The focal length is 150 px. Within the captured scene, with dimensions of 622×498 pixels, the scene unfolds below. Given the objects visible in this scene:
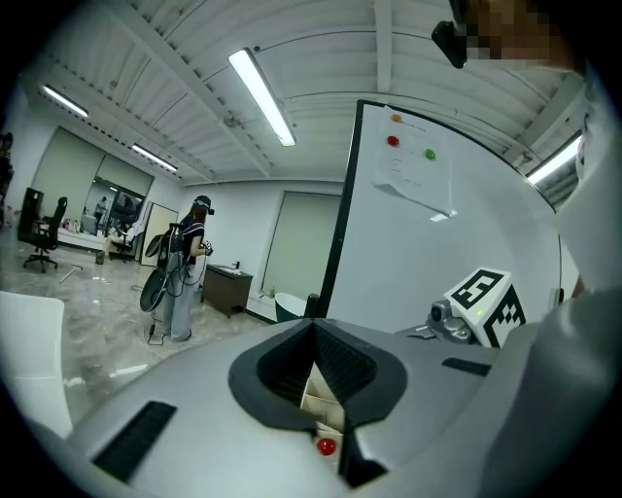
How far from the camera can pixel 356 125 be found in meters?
0.322

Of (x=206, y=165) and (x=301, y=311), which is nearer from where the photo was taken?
(x=301, y=311)

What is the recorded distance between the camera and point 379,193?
28.4 cm

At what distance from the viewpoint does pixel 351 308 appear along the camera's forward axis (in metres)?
0.260

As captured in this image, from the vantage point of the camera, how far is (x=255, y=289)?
2774 millimetres

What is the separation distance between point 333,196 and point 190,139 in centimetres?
305.9

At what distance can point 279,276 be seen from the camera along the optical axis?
9.010 ft

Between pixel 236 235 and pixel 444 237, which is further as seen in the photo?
pixel 236 235

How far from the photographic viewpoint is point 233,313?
2.480 meters

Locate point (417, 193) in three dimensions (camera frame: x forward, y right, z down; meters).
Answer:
(0.274, 0.236, -0.123)

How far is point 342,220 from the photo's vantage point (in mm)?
285

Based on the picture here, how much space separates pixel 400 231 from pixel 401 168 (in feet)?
0.508

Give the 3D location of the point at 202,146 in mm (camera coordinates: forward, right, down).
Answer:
(2170, -2167, -2033)

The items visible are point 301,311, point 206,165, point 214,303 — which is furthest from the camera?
point 206,165

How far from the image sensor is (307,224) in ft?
9.070

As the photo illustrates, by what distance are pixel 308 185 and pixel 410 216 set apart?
2.844m

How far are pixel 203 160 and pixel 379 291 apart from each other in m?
4.225
